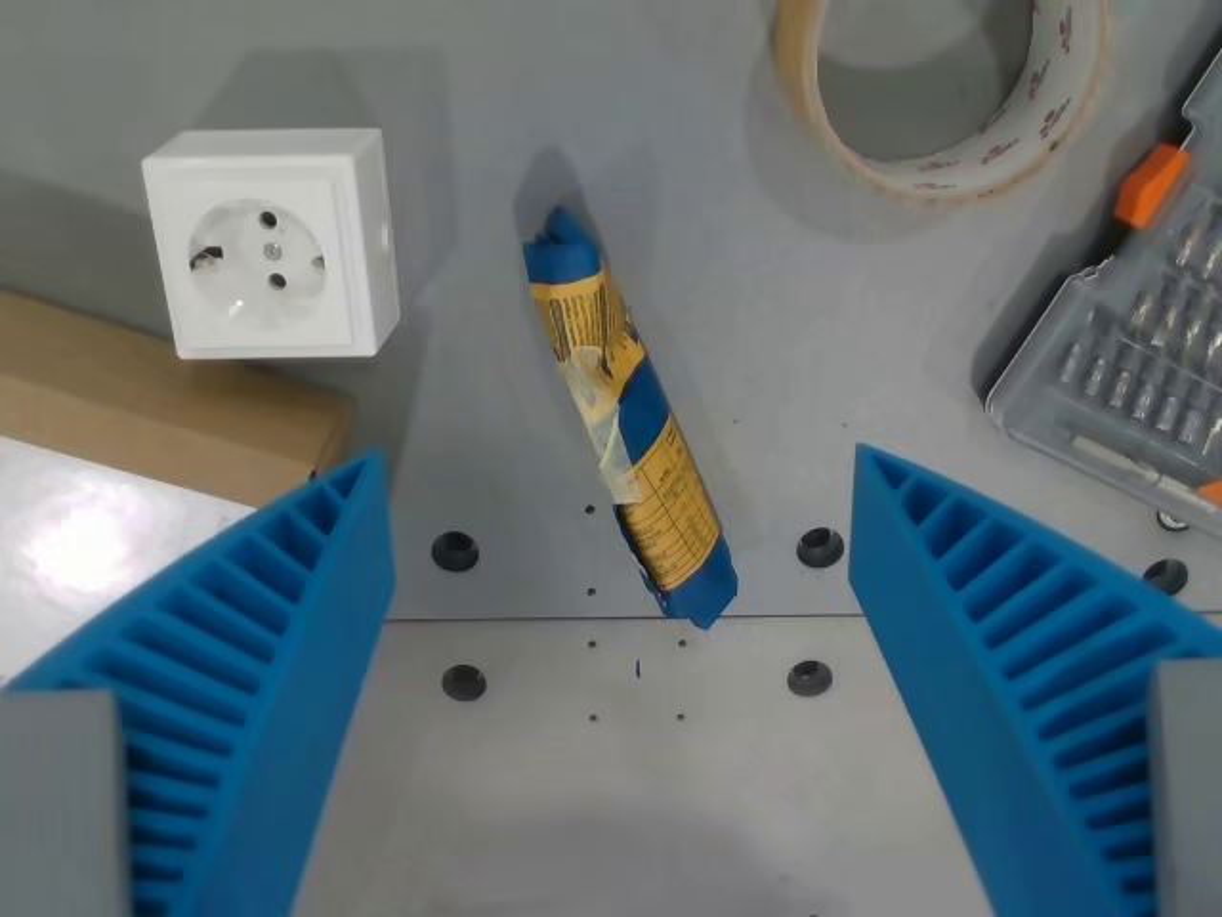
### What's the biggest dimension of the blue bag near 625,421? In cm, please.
It's about 15.1 centimetres long.

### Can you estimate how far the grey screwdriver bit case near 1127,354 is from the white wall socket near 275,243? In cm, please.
approx 28.1 centimetres

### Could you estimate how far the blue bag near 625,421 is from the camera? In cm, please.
That's 38.2 centimetres.

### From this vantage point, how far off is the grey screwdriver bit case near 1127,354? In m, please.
Roughly 0.391 metres from the viewpoint.

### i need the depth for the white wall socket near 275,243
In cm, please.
I'd say 35.9 centimetres.

